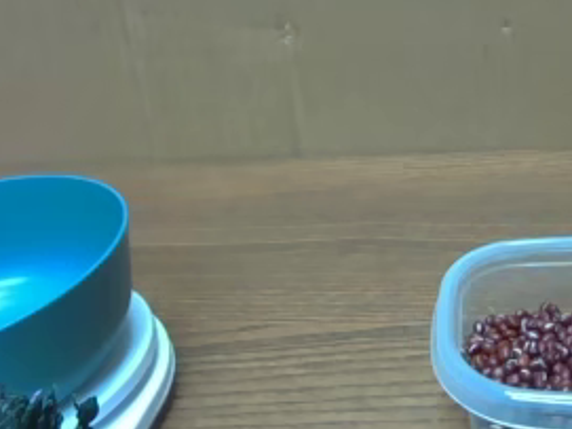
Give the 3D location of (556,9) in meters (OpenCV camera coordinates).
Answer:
(0.223, -0.170, 0.533)

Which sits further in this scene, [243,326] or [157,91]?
[157,91]

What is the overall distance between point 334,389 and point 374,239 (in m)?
0.155

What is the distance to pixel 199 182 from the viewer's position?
63.3 cm

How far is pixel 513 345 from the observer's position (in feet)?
1.002

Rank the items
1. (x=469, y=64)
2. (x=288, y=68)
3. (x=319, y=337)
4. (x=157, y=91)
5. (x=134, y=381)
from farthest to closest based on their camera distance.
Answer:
(x=157, y=91) > (x=288, y=68) > (x=469, y=64) > (x=319, y=337) > (x=134, y=381)

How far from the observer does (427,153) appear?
61.6 centimetres

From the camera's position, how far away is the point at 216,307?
0.453 meters

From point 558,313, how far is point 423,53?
1.061ft

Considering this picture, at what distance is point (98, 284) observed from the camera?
31.3 cm

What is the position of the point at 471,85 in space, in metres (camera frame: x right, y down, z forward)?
(0.164, -0.113, 0.581)

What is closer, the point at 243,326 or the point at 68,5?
the point at 243,326

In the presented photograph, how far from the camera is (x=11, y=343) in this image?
0.287m

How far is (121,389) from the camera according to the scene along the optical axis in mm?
342

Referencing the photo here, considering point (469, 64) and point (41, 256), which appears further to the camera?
point (469, 64)

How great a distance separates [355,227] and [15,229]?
0.743 ft

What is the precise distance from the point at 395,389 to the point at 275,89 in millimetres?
351

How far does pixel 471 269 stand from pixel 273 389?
0.422 feet

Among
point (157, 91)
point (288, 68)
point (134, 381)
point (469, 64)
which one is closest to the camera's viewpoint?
point (134, 381)

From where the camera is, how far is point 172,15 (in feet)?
2.060

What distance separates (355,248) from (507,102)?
0.684ft

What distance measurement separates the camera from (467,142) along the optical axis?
0.606 meters

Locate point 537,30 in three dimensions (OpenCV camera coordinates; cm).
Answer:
(21.1, -15.5, 54.5)
